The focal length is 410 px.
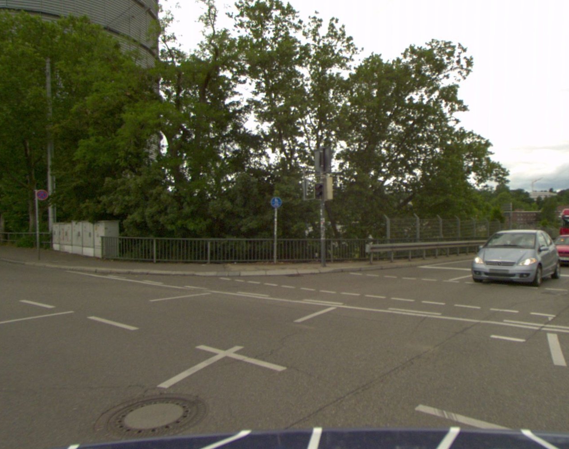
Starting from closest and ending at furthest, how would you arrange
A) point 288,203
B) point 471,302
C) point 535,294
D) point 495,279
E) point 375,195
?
1. point 471,302
2. point 535,294
3. point 495,279
4. point 288,203
5. point 375,195

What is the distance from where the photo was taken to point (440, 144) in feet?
76.7

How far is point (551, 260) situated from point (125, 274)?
13.5 metres

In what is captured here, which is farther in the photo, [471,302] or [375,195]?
[375,195]

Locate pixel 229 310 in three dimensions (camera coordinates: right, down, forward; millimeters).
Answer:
(-1086, 1761, 8471)

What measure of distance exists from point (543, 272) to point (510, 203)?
72.7ft

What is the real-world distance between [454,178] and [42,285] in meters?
22.4

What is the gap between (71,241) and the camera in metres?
21.0

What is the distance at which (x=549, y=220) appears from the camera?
47.3 m

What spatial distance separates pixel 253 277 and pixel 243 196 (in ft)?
13.9

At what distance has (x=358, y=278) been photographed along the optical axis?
13734 millimetres

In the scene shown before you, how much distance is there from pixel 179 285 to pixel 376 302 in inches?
245

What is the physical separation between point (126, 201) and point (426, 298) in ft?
40.0

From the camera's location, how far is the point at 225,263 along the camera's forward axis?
16.2 m

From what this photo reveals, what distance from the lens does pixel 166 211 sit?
1691 centimetres

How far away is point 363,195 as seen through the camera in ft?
66.0

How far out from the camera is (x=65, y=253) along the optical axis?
69.9ft

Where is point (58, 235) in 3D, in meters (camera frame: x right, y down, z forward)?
(-11.77, 0.55, 22.56)

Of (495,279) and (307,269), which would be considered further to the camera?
(307,269)

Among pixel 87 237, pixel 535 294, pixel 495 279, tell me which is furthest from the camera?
pixel 87 237

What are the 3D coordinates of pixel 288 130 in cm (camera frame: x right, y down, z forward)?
(26, -412, 1790)

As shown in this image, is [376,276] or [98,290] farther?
[376,276]

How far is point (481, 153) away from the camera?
1102 inches
